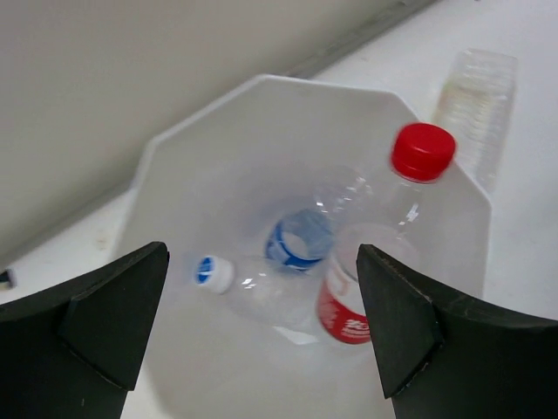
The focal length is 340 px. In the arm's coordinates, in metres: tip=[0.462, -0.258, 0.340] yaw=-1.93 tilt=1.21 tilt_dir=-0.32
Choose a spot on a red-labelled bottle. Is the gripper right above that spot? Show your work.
Red-labelled bottle: at (410, 201)
Going straight down, the gripper lands at: (295, 303)
Error right in the picture ~ 0.089 m
Error up in the picture ~ 0.047 m
Picture right, in the arm's axes = (cos(yaw), sin(yaw)) = (cos(-1.93), sin(-1.93)) = (-0.352, -0.936)
Picture up, in the arm's axes = (-sin(yaw), cos(yaw)) = (0.936, -0.352)
Move = error right * picture right + error up * picture up = 0.089 * (-0.352, -0.936) + 0.047 * (0.936, -0.352) = (0.013, -0.100) m
Target = tip + move = (0.462, -0.258) + (0.013, -0.100) = (0.475, -0.358) m
Distance to move = sqrt(0.013**2 + (-0.100)**2) = 0.101 m
Lined up (within 0.02 m)? 0.101 >= 0.02, so no
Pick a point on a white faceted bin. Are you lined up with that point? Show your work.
White faceted bin: at (219, 131)
Going straight down, the gripper lands at: (295, 303)
Error right in the picture ~ -0.037 m
Error up in the picture ~ 0.096 m
Picture right, in the arm's axes = (cos(yaw), sin(yaw)) = (cos(-1.93), sin(-1.93)) = (-0.352, -0.936)
Picture up, in the arm's axes = (-sin(yaw), cos(yaw)) = (0.936, -0.352)
Move = error right * picture right + error up * picture up = -0.037 * (-0.352, -0.936) + 0.096 * (0.936, -0.352) = (0.103, 0.001) m
Target = tip + move = (0.462, -0.258) + (0.103, 0.001) = (0.565, -0.257) m
Distance to move = sqrt(0.103**2 + 0.001**2) = 0.103 m
Lined up (within 0.02 m)? 0.103 >= 0.02, so no
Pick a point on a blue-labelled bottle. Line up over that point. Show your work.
Blue-labelled bottle: at (296, 240)
Going straight down, the gripper lands at: (295, 303)
Error right in the picture ~ 0.009 m
Error up in the picture ~ 0.051 m
Picture right, in the arm's axes = (cos(yaw), sin(yaw)) = (cos(-1.93), sin(-1.93)) = (-0.352, -0.936)
Picture up, in the arm's axes = (-sin(yaw), cos(yaw)) = (0.936, -0.352)
Move = error right * picture right + error up * picture up = 0.009 * (-0.352, -0.936) + 0.051 * (0.936, -0.352) = (0.045, -0.026) m
Target = tip + move = (0.462, -0.258) + (0.045, -0.026) = (0.507, -0.284) m
Distance to move = sqrt(0.045**2 + (-0.026)**2) = 0.052 m
Lined up before the move (within 0.02 m)? 0.052 >= 0.02, so no
